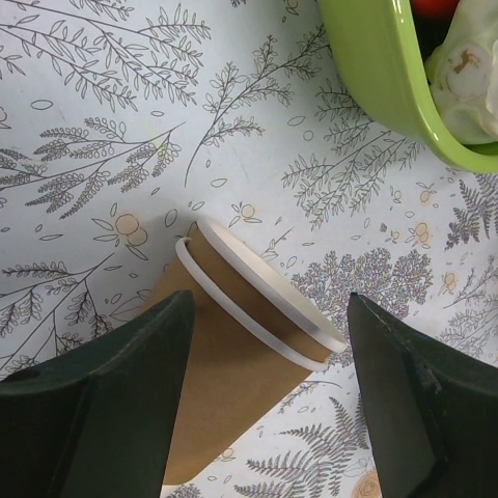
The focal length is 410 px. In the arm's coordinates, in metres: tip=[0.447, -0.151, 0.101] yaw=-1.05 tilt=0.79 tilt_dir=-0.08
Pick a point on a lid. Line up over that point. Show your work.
Lid: pixel (248, 270)
Spot straight below the gripper: (270, 301)
Offset right in the image: about -0.005 m
Offset up in the image: about 0.011 m
Image right, in the arm's axes = (cos(yaw), sin(yaw)) = (cos(-1.05), sin(-1.05)) = (0.498, -0.867)
Image up, in the arm's axes = (-sin(yaw), cos(yaw)) = (0.867, 0.498)
Move = offset right * image right + offset up * image up = -0.005 * (0.498, -0.867) + 0.011 * (0.867, 0.498) = (0.007, 0.010) m
New position = tip + move = (0.447, -0.151) + (0.007, 0.010) = (0.454, -0.141) m
Length of the move = sqrt(0.007^2 + 0.010^2) = 0.012 m
Lined up already (within 0.02 m)? 0.012 < 0.02, so yes
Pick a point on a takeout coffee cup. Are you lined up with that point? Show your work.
Takeout coffee cup: pixel (259, 336)
Spot straight below the gripper: (270, 301)
Offset right in the image: about -0.006 m
Offset up in the image: about -0.012 m
Image right, in the arm's axes = (cos(yaw), sin(yaw)) = (cos(-1.05), sin(-1.05)) = (0.498, -0.867)
Image up, in the arm's axes = (-sin(yaw), cos(yaw)) = (0.867, 0.498)
Move = offset right * image right + offset up * image up = -0.006 * (0.498, -0.867) + (-0.012) * (0.867, 0.498) = (-0.013, -0.001) m
New position = tip + move = (0.447, -0.151) + (-0.013, -0.001) = (0.434, -0.152) m
Length of the move = sqrt((-0.013)^2 + (-0.001)^2) = 0.013 m
Lined up (within 0.02 m)? 0.013 < 0.02, so yes
